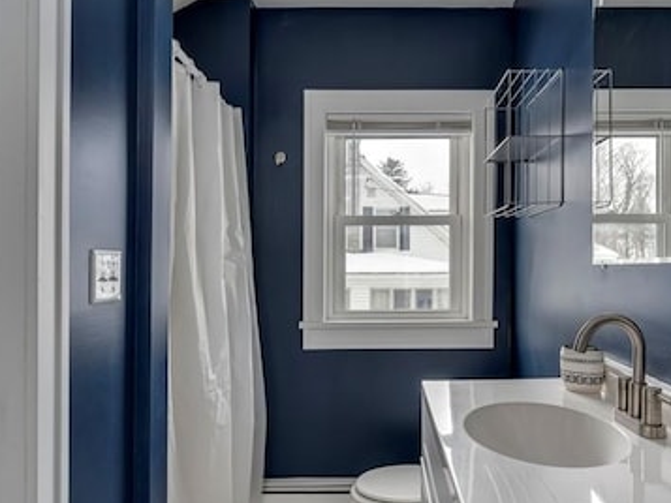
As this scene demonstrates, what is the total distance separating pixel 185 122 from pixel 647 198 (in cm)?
139

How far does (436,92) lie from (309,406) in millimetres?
1556

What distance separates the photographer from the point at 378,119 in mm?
2367

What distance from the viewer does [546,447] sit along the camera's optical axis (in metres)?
1.18

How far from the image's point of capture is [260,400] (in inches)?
88.7

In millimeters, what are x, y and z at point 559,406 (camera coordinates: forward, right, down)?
(1190, 551, 380)

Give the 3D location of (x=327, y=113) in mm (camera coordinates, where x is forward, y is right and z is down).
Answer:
(2365, -23, -631)

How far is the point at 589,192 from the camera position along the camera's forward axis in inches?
58.2

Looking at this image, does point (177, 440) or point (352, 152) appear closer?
point (177, 440)

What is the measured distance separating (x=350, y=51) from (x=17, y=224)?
1.86 metres

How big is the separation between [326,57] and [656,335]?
1.83 meters

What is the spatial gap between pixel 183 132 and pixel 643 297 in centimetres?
146

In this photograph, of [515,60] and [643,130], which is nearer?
[643,130]

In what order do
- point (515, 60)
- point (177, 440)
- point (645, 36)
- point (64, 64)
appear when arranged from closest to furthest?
point (64, 64) < point (645, 36) < point (177, 440) < point (515, 60)

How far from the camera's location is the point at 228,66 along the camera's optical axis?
7.62ft

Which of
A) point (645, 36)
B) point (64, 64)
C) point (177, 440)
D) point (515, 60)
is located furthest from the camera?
point (515, 60)

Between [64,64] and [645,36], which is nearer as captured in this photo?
[64,64]

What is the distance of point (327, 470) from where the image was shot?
7.57 ft

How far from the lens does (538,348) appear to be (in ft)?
6.42

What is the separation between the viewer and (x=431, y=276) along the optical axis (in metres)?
2.38

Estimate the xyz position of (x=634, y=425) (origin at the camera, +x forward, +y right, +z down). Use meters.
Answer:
(1.02, 0.64, 0.37)

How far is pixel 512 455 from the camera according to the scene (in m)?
1.18

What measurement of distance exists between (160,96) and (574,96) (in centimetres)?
125
